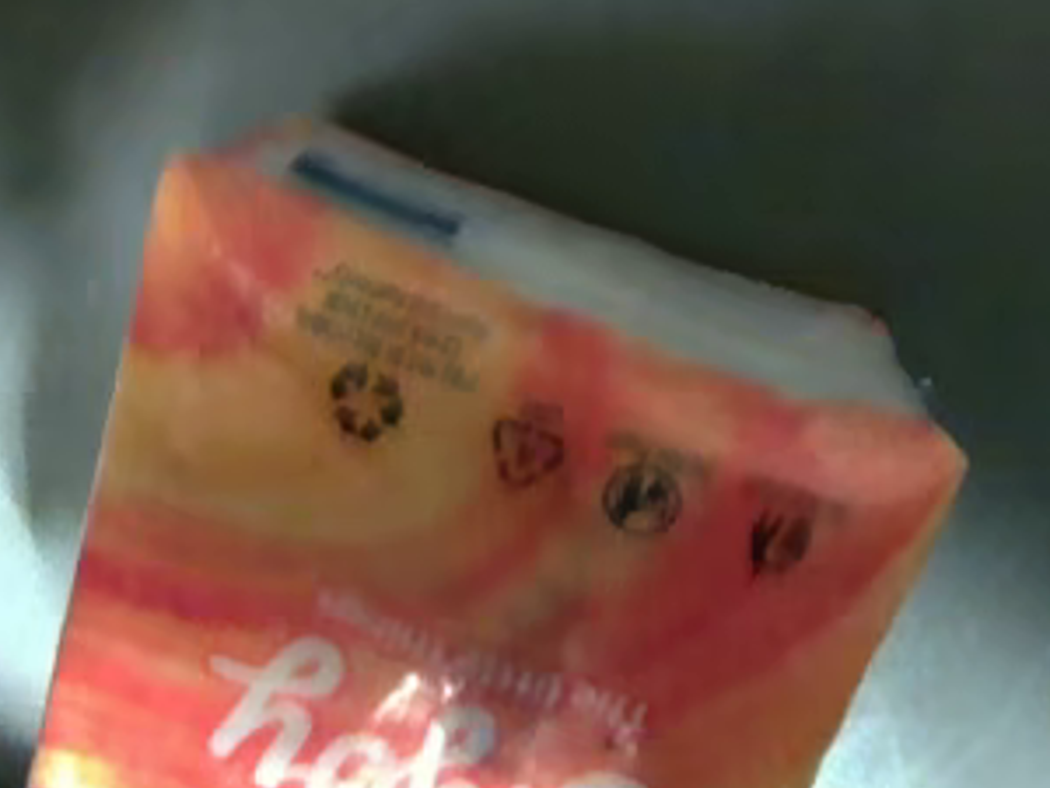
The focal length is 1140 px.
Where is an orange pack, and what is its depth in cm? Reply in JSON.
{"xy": [530, 478], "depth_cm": 6.7}
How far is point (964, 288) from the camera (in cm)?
8.8
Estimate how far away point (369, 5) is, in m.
0.089
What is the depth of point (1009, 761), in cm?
9.8
